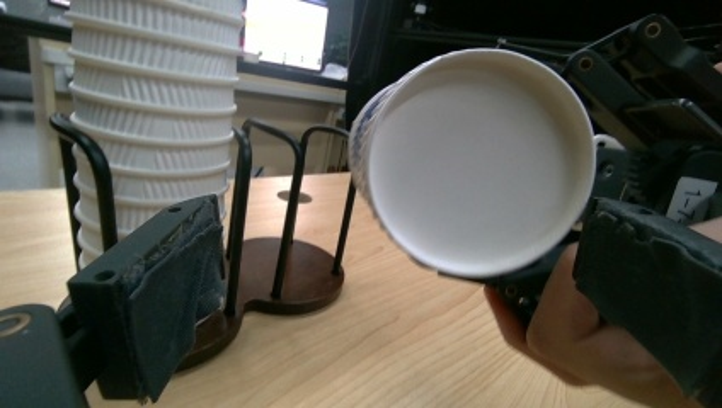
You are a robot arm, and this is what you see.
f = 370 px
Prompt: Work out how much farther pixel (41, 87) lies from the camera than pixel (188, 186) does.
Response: 1006 mm

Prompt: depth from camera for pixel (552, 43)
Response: 1118 mm

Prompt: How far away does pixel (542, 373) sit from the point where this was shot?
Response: 269 mm

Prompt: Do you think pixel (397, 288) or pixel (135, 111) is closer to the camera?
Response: Pixel (135, 111)

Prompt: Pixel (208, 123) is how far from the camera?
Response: 188 mm

